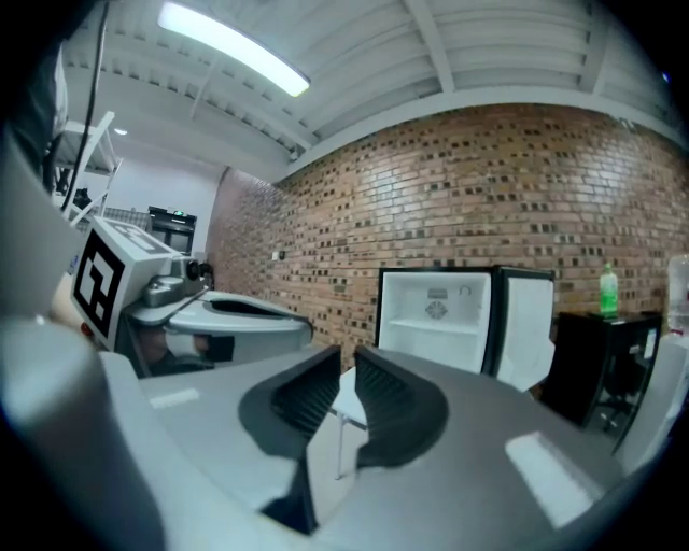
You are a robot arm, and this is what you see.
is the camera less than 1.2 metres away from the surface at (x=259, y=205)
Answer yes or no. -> no
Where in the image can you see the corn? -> I can't spot any corn.
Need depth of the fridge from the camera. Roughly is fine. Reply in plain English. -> It's 0.7 metres away.
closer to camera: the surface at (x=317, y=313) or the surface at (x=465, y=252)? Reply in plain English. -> The surface at (x=465, y=252) is nearer.
